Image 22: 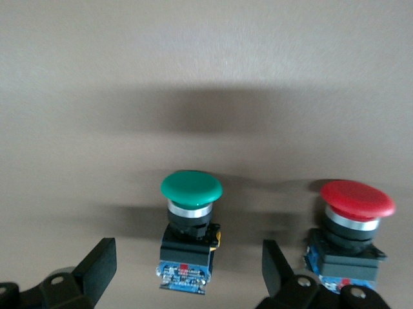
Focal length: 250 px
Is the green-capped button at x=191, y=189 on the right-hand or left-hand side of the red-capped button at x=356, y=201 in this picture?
left
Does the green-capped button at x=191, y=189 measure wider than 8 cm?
No
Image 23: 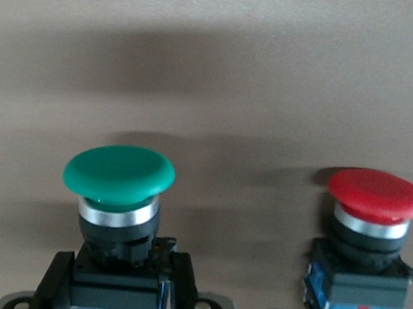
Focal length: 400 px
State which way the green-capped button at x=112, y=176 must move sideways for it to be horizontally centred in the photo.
right
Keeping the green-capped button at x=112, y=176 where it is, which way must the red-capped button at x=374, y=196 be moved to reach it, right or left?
left
